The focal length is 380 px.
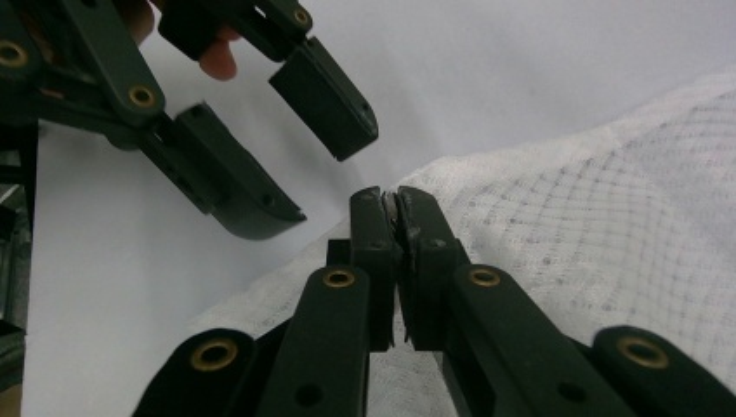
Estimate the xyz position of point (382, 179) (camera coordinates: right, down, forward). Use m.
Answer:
(0.007, -0.013, 0.170)

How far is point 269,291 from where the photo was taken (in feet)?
0.507

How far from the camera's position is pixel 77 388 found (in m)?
0.154

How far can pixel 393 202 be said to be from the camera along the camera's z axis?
0.329 ft

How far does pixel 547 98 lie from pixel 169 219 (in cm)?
19.1

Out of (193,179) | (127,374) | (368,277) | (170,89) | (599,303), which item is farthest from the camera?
(170,89)

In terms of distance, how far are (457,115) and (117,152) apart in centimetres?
19.5

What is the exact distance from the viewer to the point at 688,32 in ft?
0.574

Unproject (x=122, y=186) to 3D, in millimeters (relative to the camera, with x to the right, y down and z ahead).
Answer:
(-134, -12, 206)

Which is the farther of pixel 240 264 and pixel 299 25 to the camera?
pixel 240 264

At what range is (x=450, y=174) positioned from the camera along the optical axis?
0.163 meters

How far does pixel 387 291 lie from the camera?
7.8cm

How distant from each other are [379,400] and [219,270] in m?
0.088

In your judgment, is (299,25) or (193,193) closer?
(193,193)

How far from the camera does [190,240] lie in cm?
17.8

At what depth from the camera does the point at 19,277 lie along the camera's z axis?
104.4 centimetres

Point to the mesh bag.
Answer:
(589,252)

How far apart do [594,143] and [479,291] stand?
0.123 meters
